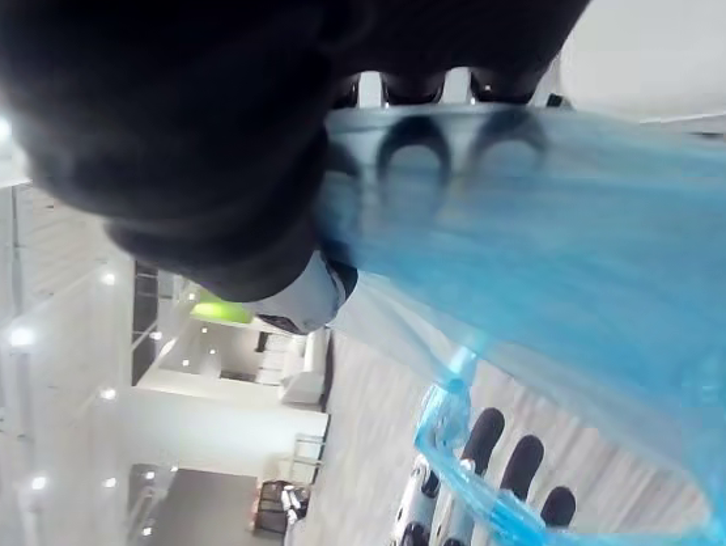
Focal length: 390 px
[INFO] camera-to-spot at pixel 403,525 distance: 7.9 inches
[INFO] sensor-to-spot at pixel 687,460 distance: 4.8 inches
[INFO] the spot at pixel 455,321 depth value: 3.9 inches
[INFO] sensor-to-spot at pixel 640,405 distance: 3.8 inches
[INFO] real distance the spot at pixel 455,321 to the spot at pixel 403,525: 6.1 inches
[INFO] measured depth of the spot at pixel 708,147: 3.4 inches
